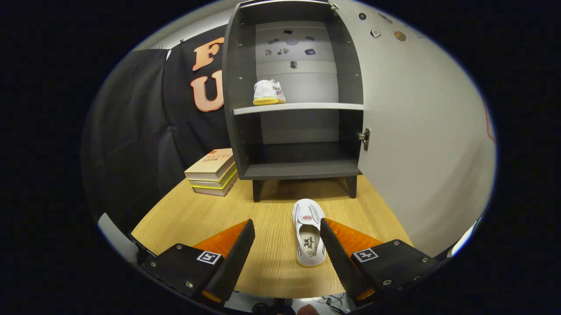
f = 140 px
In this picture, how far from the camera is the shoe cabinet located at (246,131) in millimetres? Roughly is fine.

400

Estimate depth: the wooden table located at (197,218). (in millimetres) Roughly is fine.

349

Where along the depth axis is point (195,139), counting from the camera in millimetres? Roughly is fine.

807

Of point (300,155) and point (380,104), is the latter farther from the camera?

no

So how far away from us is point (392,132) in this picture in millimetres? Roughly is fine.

205

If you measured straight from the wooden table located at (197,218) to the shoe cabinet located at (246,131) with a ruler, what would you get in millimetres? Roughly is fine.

346

